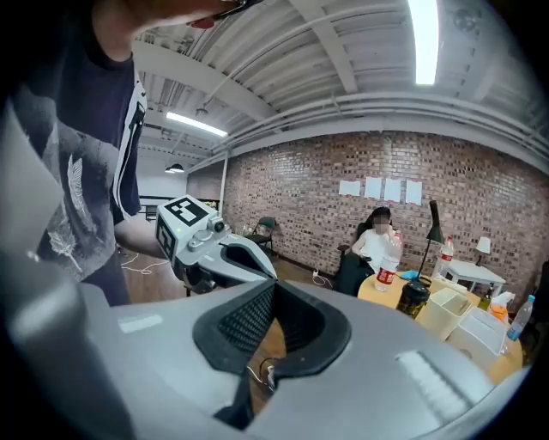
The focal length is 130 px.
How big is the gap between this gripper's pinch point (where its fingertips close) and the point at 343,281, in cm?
108.6

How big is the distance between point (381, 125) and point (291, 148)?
1.588 m

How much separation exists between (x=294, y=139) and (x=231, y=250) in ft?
8.565

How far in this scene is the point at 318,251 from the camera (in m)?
2.029

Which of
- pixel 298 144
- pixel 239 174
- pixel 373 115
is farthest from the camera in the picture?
pixel 239 174

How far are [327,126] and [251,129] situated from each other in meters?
1.631

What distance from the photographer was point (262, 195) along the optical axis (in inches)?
110.18

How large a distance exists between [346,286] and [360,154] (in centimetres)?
174.8

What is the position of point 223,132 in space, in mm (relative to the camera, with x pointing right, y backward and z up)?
(-1063, -2186, 1646)

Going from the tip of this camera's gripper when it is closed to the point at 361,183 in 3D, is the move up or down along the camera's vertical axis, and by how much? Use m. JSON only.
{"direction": "up", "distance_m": 0.513}

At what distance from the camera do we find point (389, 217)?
1.102 metres

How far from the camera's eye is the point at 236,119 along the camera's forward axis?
8.314 ft

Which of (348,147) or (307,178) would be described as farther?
(307,178)

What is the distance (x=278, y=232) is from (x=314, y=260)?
882mm

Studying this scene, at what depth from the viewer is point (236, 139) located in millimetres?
2898

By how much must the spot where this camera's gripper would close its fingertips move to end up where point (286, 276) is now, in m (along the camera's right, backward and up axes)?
(0.155, -1.776, -0.873)

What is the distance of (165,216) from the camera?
0.133 metres

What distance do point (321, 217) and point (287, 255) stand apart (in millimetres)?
972

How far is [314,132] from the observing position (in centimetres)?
201.4

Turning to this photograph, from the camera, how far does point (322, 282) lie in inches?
70.08

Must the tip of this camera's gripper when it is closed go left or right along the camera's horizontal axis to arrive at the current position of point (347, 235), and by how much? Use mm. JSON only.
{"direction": "right", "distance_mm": 1036}

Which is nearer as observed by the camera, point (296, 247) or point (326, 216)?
point (326, 216)

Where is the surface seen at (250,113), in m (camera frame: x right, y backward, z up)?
(-0.475, -1.876, 1.796)

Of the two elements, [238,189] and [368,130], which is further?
[238,189]

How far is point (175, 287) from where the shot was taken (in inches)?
47.93

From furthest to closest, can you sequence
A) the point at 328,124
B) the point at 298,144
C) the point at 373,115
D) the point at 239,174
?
1. the point at 239,174
2. the point at 298,144
3. the point at 328,124
4. the point at 373,115

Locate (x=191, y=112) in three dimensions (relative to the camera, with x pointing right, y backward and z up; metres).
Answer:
(-1.818, -1.997, 2.209)
